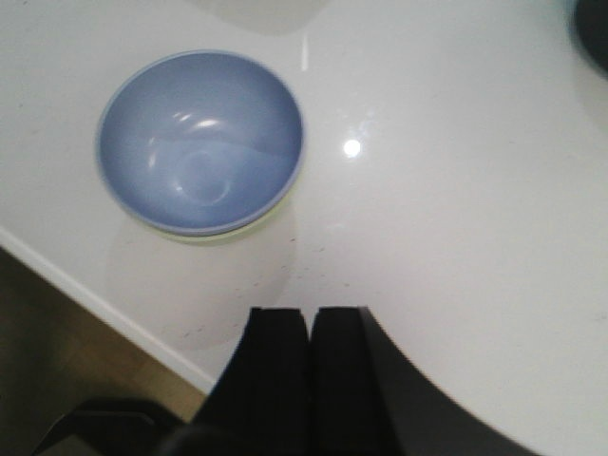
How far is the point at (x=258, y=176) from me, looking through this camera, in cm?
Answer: Looks like 35.0 centimetres.
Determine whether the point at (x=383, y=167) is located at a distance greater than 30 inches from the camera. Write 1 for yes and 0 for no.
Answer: 0
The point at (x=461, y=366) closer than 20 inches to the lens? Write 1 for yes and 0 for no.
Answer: 1
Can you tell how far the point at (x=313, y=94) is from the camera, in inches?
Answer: I'd estimate 16.1 inches.
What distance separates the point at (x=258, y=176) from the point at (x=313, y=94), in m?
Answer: Approximately 0.105 metres.
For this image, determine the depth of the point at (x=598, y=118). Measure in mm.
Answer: 395 millimetres from the camera.
